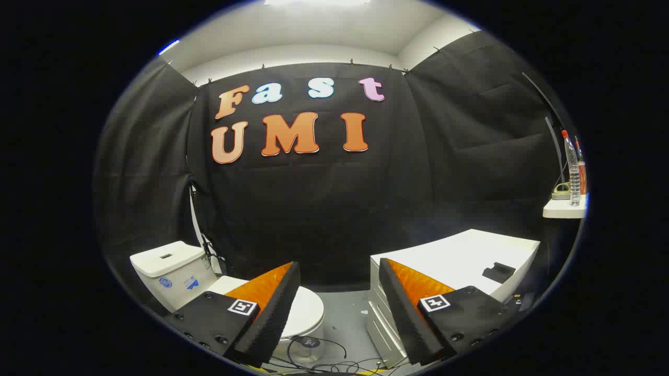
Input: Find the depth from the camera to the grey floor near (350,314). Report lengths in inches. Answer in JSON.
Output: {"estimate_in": 30.8}
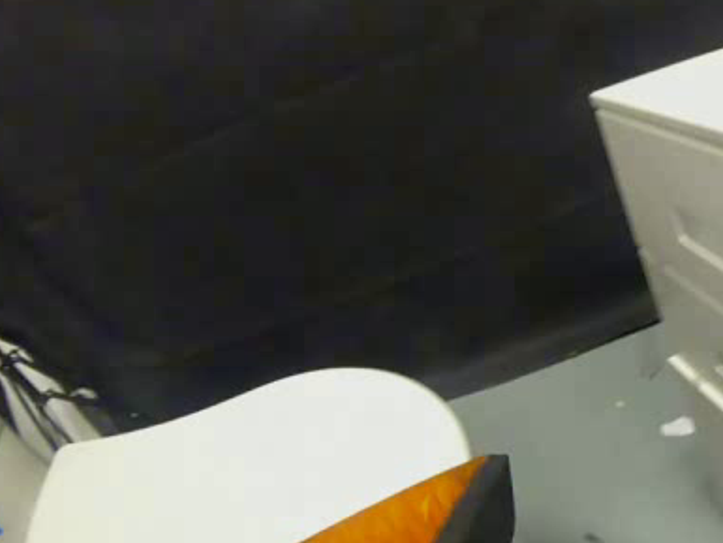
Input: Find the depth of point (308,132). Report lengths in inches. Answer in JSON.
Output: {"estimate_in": 39.1}
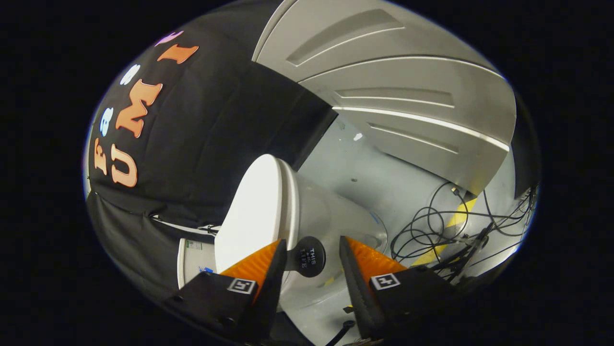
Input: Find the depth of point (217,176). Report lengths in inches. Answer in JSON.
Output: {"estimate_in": 35.6}
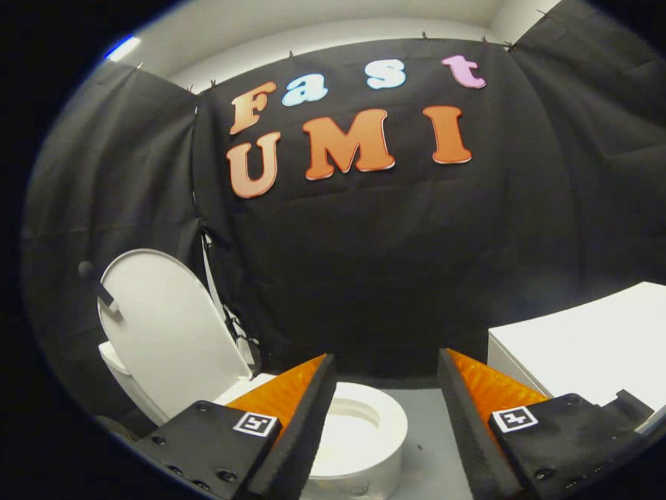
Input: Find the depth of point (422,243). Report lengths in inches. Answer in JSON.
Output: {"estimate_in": 37.5}
